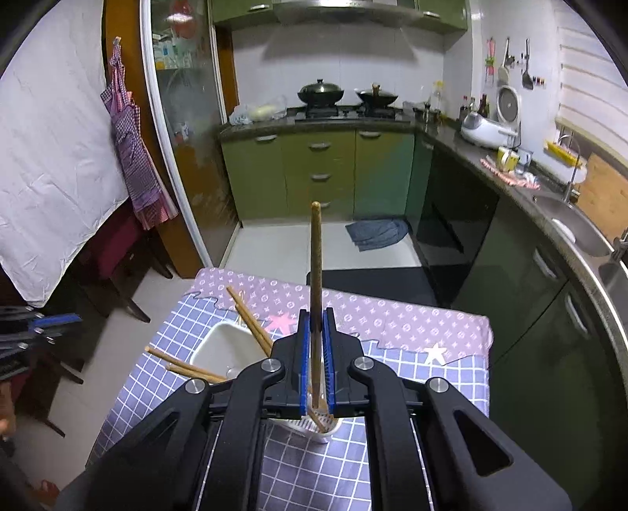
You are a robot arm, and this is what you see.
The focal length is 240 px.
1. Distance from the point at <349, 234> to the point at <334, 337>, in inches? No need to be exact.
approximately 67 in
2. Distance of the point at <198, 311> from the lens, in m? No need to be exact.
approximately 0.43 m
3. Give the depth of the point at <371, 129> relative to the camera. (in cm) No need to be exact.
approximately 131 cm
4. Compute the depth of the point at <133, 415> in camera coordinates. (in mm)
approximately 257 mm
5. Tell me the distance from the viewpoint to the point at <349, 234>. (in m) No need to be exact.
approximately 1.76 m
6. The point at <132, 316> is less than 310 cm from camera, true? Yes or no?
yes
